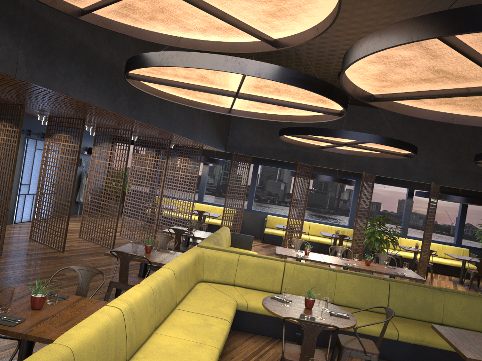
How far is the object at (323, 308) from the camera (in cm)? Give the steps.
Edges: (325, 297), (320, 319)
Physical size ≈ 23.2 cm
Apparent size = √((325 - 320)² + (319 - 297)²) = 23 px
Focal length ≈ 420 px
Distance from the camera = focal length × physical size / apparent size = 420 × 23.2 / 23 = 423.7 cm
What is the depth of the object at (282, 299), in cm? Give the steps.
Edges: (272, 295), (290, 302)
Physical size ≈ 22.3 cm
Apparent size = √((290 - 272)² + (302 - 295)²) = 19 px
Distance from the camera = focal length × physical size / apparent size = 420 × 22.3 / 19 = 492.9 cm
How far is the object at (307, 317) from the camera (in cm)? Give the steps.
Edges: (299, 316), (315, 319)
Physical size ≈ 16.2 cm
Apparent size = √((315 - 299)² + (319 - 316)²) = 16 px
Distance from the camera = focal length × physical size / apparent size = 420 × 16.2 / 16 = 425.2 cm
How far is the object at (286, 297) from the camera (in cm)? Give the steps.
Edges: (285, 286), (286, 305)
Physical size ≈ 20.2 cm
Apparent size = √((286 - 285)² + (305 - 286)²) = 19 px
Distance from the camera = focal length × physical size / apparent size = 420 × 20.2 / 19 = 446.5 cm
